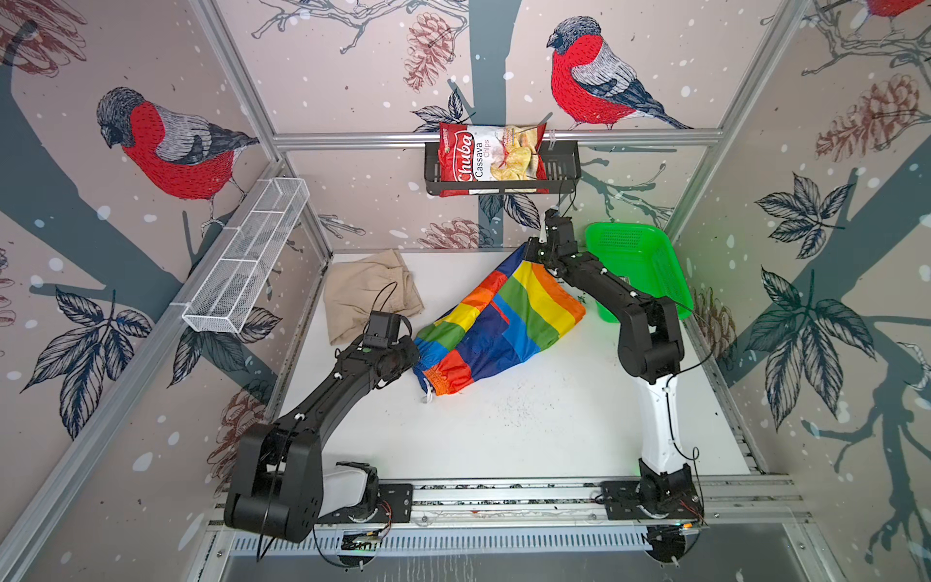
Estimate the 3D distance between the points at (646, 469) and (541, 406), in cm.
27.2
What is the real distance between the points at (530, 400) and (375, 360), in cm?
45.0
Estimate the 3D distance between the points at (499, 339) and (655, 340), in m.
0.435
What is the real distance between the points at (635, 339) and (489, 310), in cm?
43.7
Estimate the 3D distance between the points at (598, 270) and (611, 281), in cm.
4.3
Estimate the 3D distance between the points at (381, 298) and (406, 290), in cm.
9.0
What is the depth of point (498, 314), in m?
0.998
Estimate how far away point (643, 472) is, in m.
0.691
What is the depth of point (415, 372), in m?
0.886
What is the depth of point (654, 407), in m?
0.623
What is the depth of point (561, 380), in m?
0.938
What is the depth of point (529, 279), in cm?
103.4
